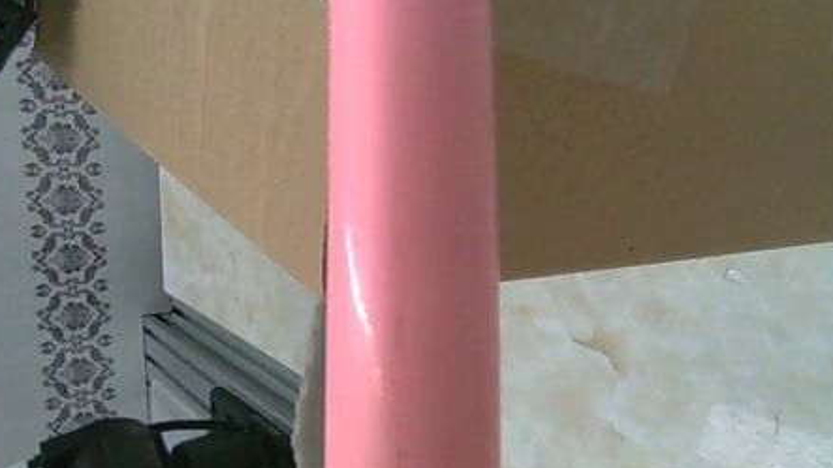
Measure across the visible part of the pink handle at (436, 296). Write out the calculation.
Actual size ≈ 1.3 cm
Edges: (328, 296), (497, 296)
Apparent size = 497 − 328 = 169 px
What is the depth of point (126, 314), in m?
0.787
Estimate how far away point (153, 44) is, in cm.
16.1
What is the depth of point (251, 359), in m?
0.586
